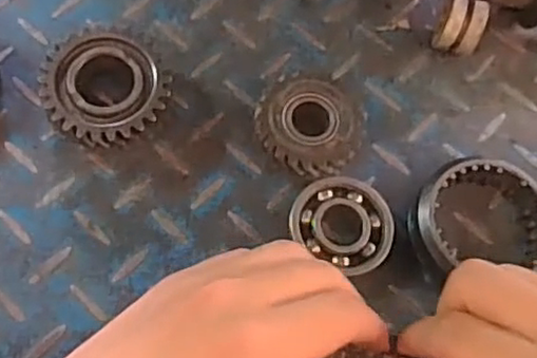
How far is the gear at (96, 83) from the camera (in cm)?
36.1
